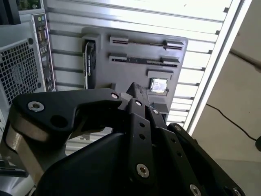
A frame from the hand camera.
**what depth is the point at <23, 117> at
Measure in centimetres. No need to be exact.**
6 centimetres.

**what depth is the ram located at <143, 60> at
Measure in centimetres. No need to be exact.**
34 centimetres.

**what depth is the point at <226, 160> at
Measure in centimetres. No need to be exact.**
186 centimetres.

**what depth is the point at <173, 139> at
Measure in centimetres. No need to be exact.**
9 centimetres.

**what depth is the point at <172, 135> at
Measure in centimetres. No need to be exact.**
10 centimetres.

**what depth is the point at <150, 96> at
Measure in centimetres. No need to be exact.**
38 centimetres.

